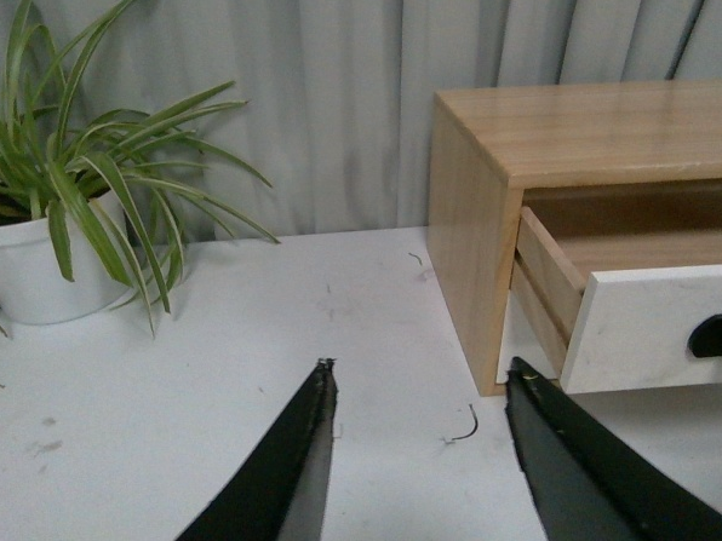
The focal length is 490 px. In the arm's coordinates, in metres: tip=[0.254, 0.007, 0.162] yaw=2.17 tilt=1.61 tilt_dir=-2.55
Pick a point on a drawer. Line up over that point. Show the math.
Drawer: at (654, 324)
Spot straight below the gripper: below the image
Offset right in the image ≈ 0.143 m
Offset up in the image ≈ 0.120 m
Image right, in the arm's axes = (cos(yaw), sin(yaw)) = (cos(2.17), sin(2.17)) = (-0.564, 0.826)
Image up, in the arm's axes = (-sin(yaw), cos(yaw)) = (-0.826, -0.564)
Move = offset right × image right + offset up × image up = 0.143 × (-0.564, 0.826) + 0.120 × (-0.826, -0.564) = (-0.180, 0.050) m
Goal = tip + move = (0.254, 0.007) + (-0.180, 0.050) = (0.074, 0.057) m
Length of the move = √((-0.180)² + 0.050²) = 0.187 m
Lined up before moving (within 0.02 m)? 0.187 ≥ 0.02, so no
